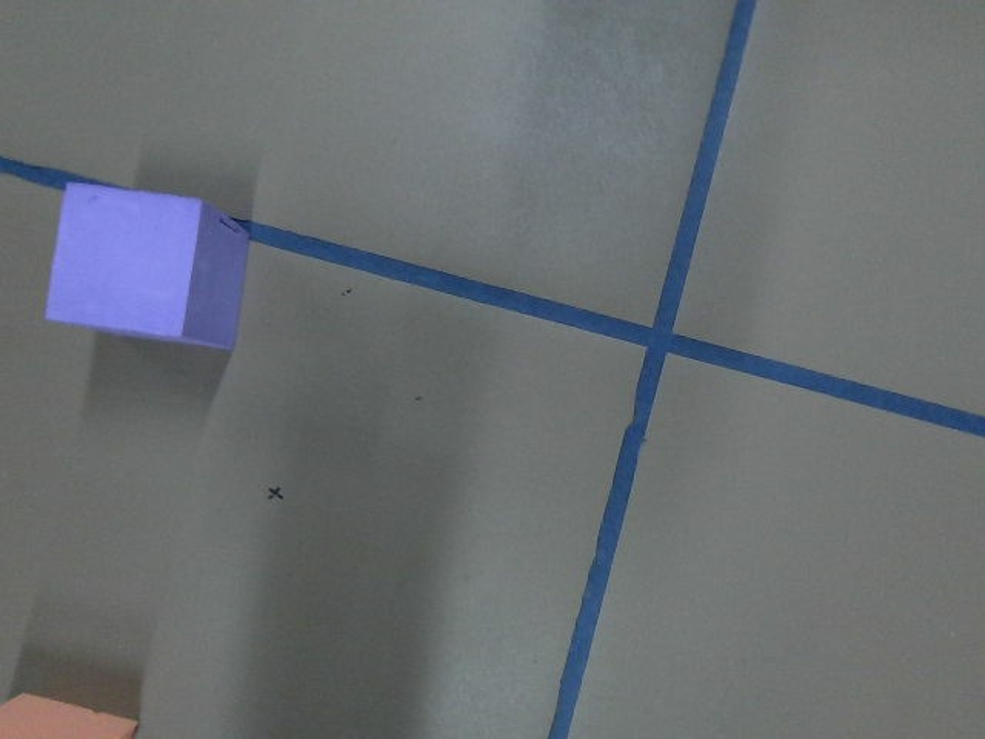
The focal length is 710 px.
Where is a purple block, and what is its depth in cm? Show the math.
Location: (148, 265)
Edge pixels: (139, 336), (159, 194)
Size in the image = sqrt((159 - 139)**2 + (336 - 194)**2) = 143 px
Physical size ~ 6.1 cm
Distance = focal length * physical size / size in the image = 710 * 6.1 / 143 = 30.3 cm
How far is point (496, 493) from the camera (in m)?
0.354
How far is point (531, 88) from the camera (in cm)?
36.5
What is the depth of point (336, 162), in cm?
36.3
